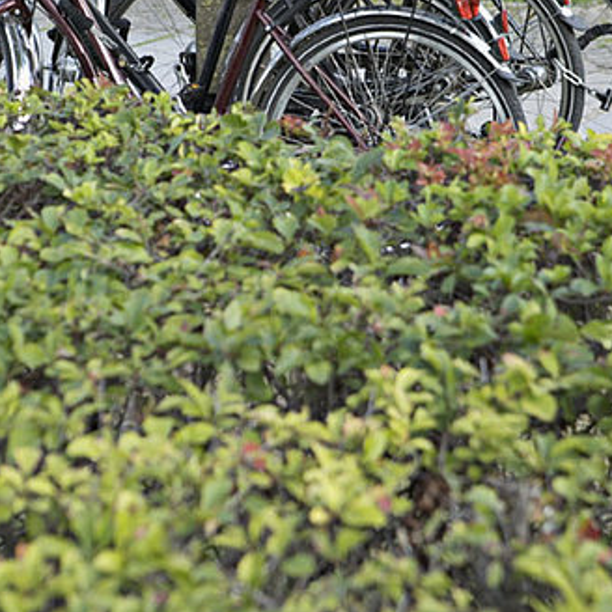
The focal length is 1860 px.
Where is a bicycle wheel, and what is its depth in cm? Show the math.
Position in the image: (389, 77)
Opposite edges: (264, 86), (510, 81)
Apparent size = sqrt((510 - 264)^2 + (86 - 81)^2) = 246 px
Physical size ≈ 60.8 cm
Depth = focal length * physical size / apparent size = 1860 * 60.8 / 246 = 459.7 cm
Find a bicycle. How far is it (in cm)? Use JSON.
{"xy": [331, 51], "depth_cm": 450.3}
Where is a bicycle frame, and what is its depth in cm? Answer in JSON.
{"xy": [92, 17], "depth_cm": 491.5}
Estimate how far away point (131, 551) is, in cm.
261.8
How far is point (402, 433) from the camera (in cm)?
281.1
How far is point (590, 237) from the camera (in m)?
3.22
